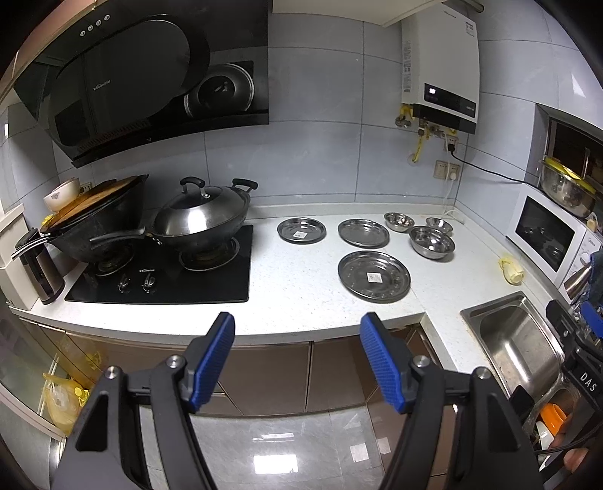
How far off is the spot at pixel (400,197) from whoever took this picture? Answer in inches. Return JSON.
Answer: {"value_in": 36.0}
How far off is the spot at pixel (137,162) from whoever took this picture? Answer in inches. Return JSON.
Answer: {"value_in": 26.8}
How far off is the spot at pixel (244,398) from whoever took this picture? Answer in inches. Return JSON.
Answer: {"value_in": 26.9}
How far off is the spot at pixel (379,207) from whoever took this picture? Answer in inches. Return JSON.
Answer: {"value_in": 35.9}
How far off is the spot at pixel (148,162) from whoever took this picture? Answer in inches. Return JSON.
Answer: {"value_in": 27.3}
How far off is the spot at pixel (377,294) from whoever took this picture? Answer in inches. Return JSON.
Answer: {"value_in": 21.3}
Check: the spot at pixel (468,247) nearer than 40 inches to camera? Return JSON.
Answer: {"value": true}
